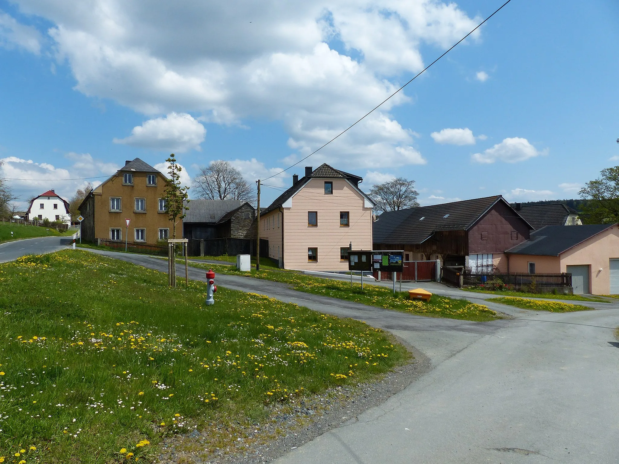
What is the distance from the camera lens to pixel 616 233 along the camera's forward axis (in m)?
37.0

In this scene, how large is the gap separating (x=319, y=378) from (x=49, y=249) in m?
31.2

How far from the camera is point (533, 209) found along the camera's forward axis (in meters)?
64.6

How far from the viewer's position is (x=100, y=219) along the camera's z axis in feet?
150

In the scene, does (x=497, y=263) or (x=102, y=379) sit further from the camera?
(x=497, y=263)

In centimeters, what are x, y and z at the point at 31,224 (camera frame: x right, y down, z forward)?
(-5054, -135, 7706)

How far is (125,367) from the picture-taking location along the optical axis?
6.12 m

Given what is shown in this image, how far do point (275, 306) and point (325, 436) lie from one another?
31.5 feet

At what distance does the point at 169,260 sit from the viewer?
16531 mm

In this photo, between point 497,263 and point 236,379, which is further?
point 497,263

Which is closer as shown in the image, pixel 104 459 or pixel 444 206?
pixel 104 459

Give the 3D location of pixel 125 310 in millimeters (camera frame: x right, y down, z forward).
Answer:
(-4196, 1789, 9656)

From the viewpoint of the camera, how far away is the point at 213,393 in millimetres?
5867

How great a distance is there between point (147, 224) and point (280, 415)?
45.4m

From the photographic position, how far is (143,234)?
4756 cm

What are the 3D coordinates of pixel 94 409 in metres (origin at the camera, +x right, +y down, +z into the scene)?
(-2.42, 2.00, 4.77)

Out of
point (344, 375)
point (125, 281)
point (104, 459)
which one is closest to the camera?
point (104, 459)

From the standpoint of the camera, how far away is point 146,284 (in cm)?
1568

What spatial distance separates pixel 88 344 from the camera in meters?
6.82

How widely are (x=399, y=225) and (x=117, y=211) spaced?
105ft

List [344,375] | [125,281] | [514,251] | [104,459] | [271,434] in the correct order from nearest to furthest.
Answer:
1. [104,459]
2. [271,434]
3. [344,375]
4. [125,281]
5. [514,251]

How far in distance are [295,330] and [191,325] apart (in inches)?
106

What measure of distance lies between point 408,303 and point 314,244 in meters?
21.4
